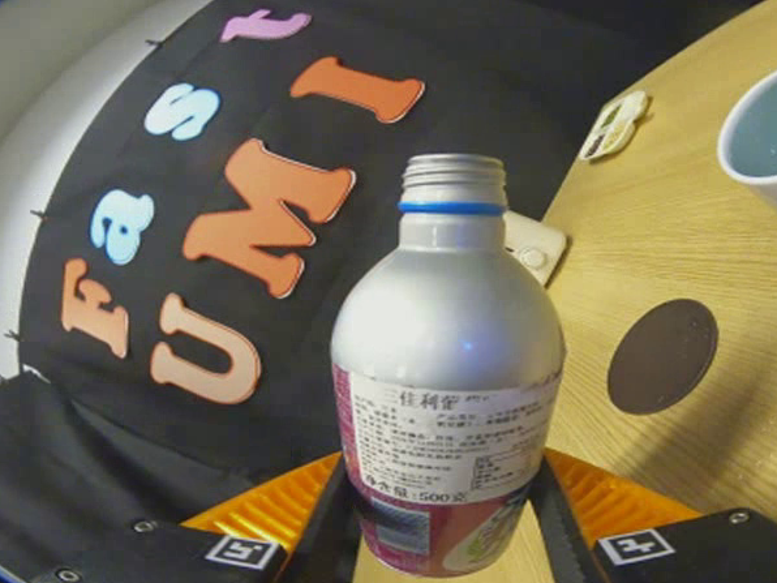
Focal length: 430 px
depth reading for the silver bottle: 9cm
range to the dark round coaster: 21cm
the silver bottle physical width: 6cm
